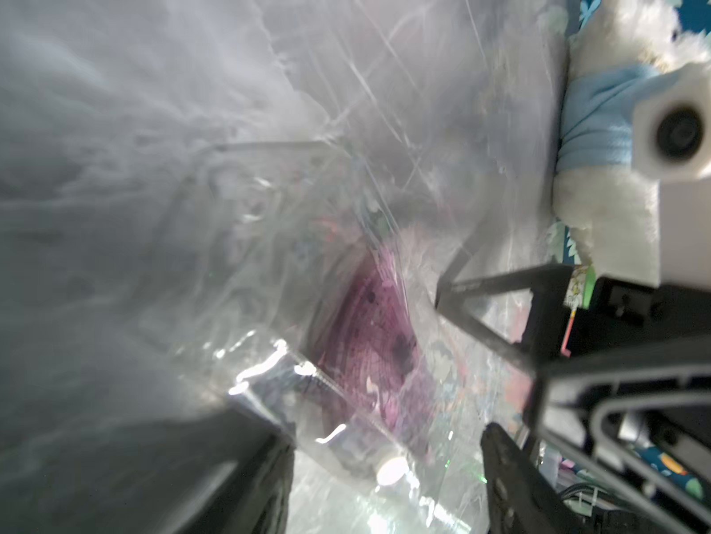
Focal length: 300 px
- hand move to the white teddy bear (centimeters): right 22.4, then up 13.7, then forward 27.5
